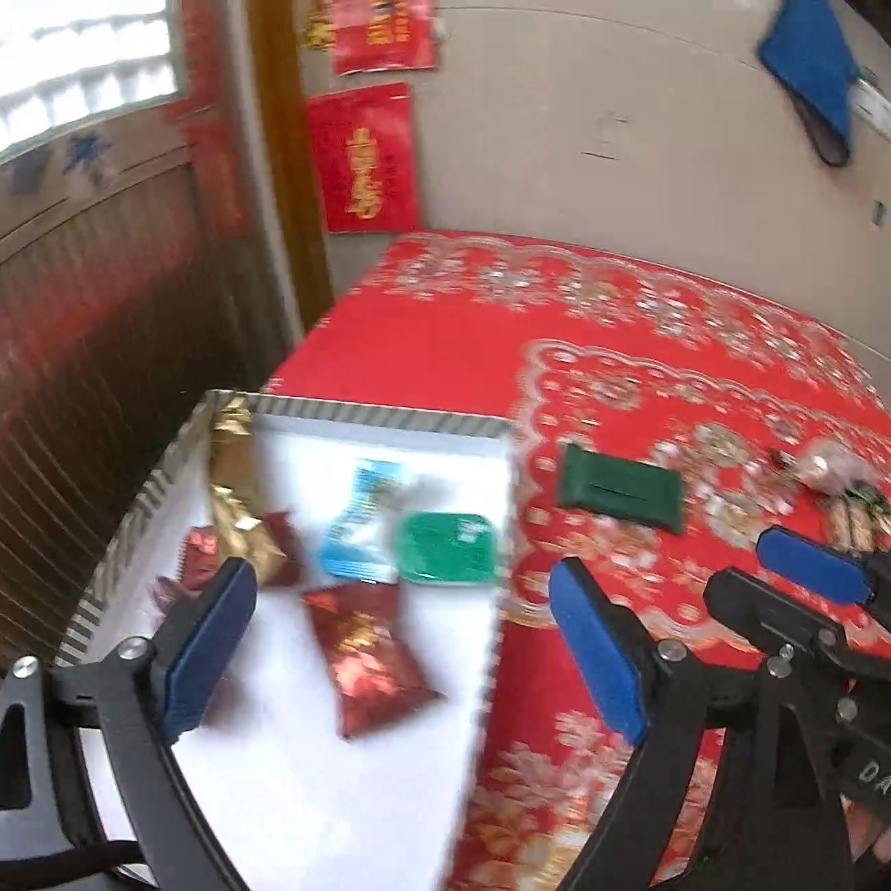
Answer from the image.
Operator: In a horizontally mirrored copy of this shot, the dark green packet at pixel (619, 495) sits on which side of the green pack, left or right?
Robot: left
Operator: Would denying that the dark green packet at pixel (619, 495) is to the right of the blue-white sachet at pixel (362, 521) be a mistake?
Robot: yes
